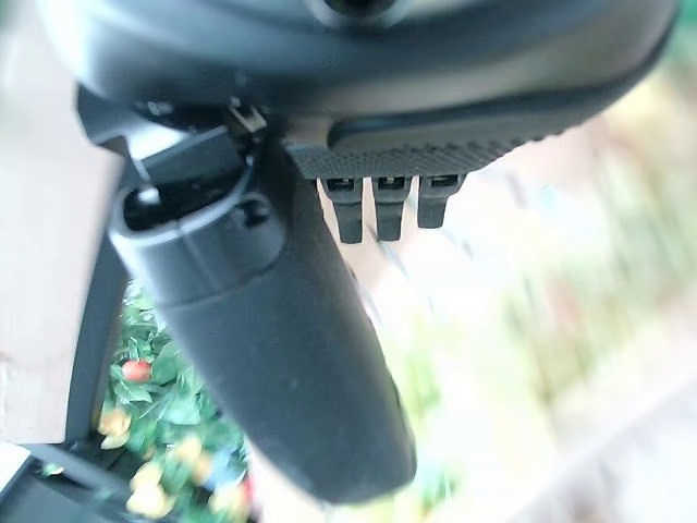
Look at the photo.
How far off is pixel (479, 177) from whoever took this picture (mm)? 282 mm
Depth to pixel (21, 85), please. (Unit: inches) 5.7 in
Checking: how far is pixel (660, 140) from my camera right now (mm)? 187 mm
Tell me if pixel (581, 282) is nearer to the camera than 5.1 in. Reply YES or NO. NO
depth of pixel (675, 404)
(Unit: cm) 14.7 cm
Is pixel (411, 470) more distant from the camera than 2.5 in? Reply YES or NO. YES
